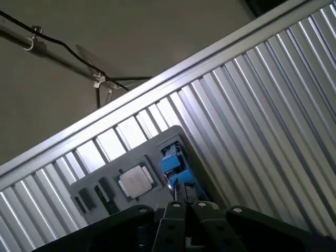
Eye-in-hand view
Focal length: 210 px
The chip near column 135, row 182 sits 31.6 cm from the camera.
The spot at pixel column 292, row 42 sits 33.1 cm from the camera.
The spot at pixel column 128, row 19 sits 111.6 cm from the camera.
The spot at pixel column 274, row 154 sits 33.5 cm from the camera.
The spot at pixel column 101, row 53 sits 111.9 cm from the camera.
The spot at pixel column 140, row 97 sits 33.5 cm from the camera.
